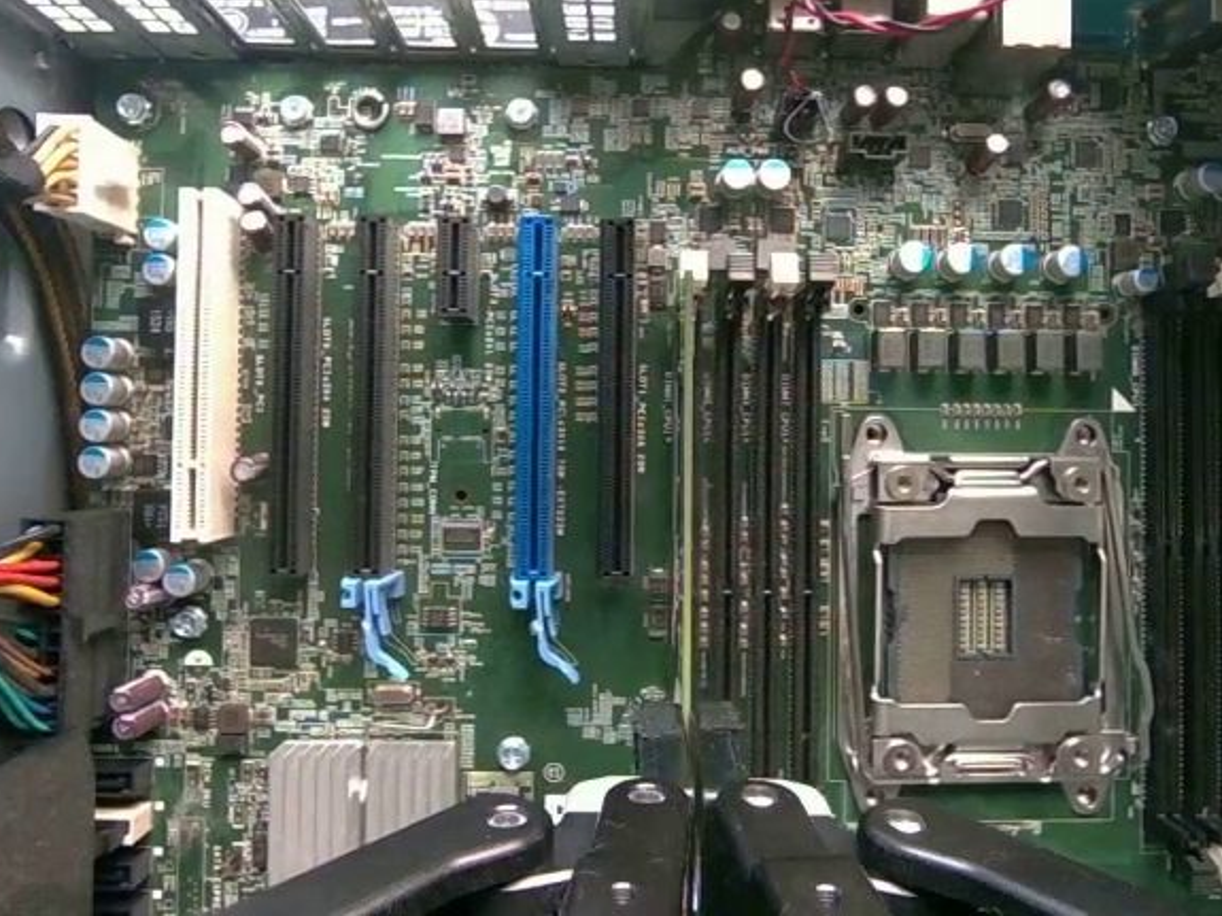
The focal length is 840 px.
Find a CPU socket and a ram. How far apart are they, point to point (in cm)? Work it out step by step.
CPU socket: pixel (982, 608), depth ≈ 21.8 cm
Ram: pixel (687, 492), depth ≈ 21.7 cm
Gap across the image ≈ 8.3 cm
Depth gap = 21.8 − 21.7 = 0.1 cm
Distance = √(gap across the image² + depth gap²) = √(8.3² + 0.1²) = 8.3 cm
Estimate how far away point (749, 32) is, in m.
0.219
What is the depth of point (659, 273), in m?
0.220
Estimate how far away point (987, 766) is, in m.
0.214
